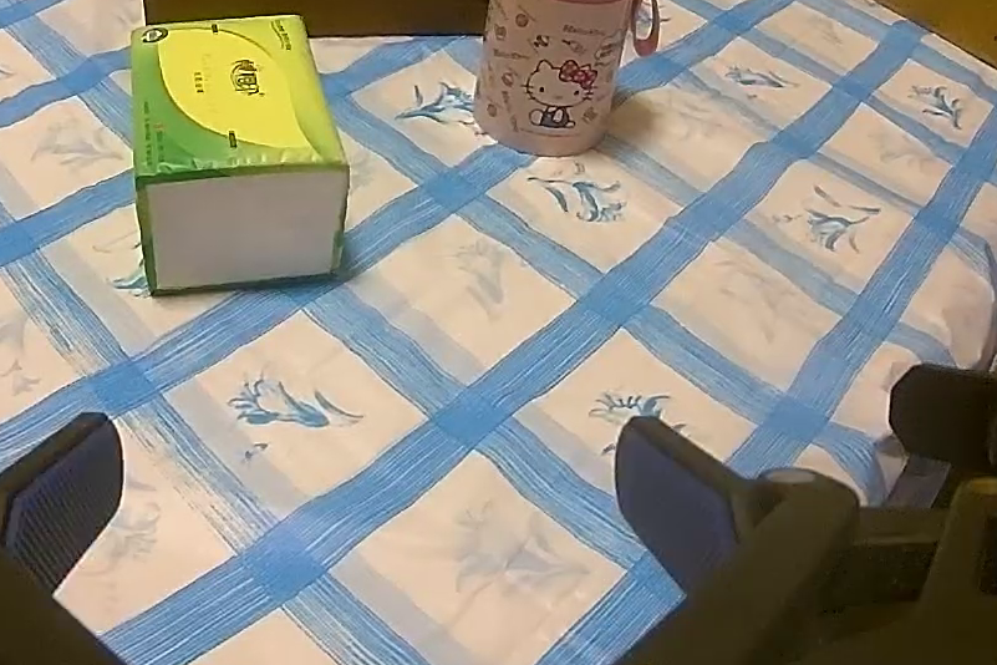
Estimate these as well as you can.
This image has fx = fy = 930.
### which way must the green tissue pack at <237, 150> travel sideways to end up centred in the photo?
right

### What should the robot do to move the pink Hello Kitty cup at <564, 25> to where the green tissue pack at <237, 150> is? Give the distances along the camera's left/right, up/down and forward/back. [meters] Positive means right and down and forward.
(-0.170, 0.076, -0.089)

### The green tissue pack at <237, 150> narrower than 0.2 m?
yes

